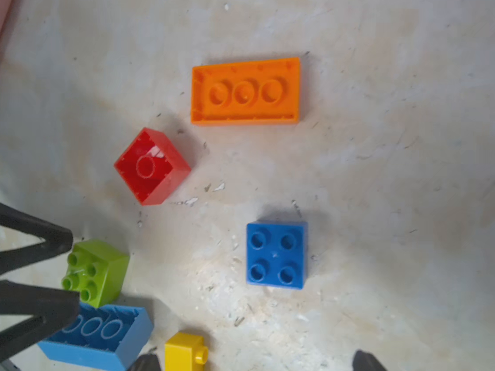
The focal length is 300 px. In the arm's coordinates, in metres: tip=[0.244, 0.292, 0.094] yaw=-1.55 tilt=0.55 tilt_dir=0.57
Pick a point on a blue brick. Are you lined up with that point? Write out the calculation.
Blue brick: at (276, 242)
Spot straight below the gripper: (296, 294)
Offset right in the picture ≈ -0.011 m
Offset up in the picture ≈ 0.024 m
Picture right, in the arm's axes = (cos(yaw), sin(yaw)) = (cos(-1.55), sin(-1.55)) = (0.021, -1.000)
Picture up, in the arm's axes = (-sin(yaw), cos(yaw)) = (1.000, 0.021)
Move = offset right × picture right + offset up × picture up = -0.011 × (0.021, -1.000) + 0.024 × (1.000, 0.021) = (0.024, 0.012) m
New position = tip + move = (0.244, 0.292) + (0.024, 0.012) = (0.268, 0.304) m
Distance to move = √(0.024² + 0.012²) = 0.027 m
Lined up (within 0.02 m)? 0.027 ≥ 0.02, so no
